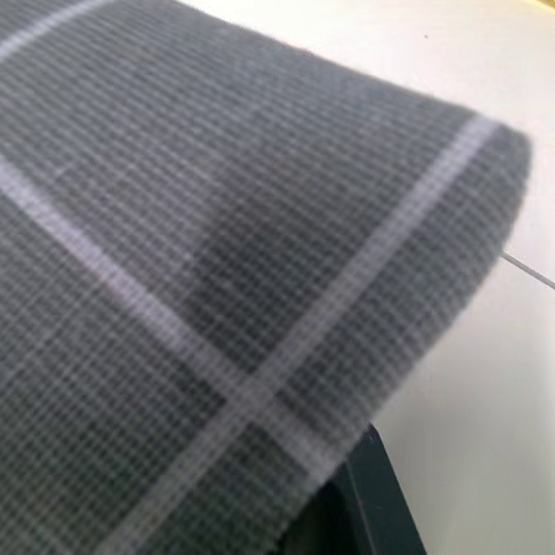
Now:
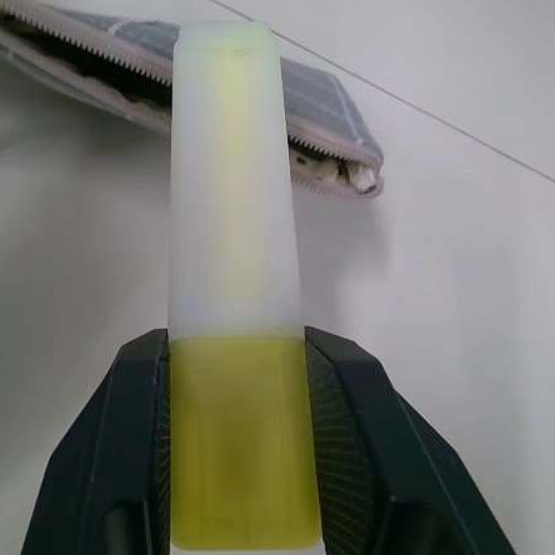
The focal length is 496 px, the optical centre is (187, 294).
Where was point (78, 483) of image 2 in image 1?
on the gripper
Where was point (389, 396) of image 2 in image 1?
on the gripper
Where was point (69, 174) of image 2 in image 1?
out of view
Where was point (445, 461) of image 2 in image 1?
on the gripper
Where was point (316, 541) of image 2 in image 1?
on the gripper
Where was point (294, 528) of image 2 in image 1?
moved
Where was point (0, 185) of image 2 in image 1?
out of view
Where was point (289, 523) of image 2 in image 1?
moved
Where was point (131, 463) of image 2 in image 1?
on the gripper
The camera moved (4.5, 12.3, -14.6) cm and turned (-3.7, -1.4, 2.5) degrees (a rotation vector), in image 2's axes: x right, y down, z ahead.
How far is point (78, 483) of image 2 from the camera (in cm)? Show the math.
In image 1: it moves with the camera, so can't triangulate
Depth by eye: about 6.0 cm
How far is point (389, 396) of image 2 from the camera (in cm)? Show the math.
In image 1: it moves with the camera, so can't triangulate
Depth by eye: about 6.9 cm
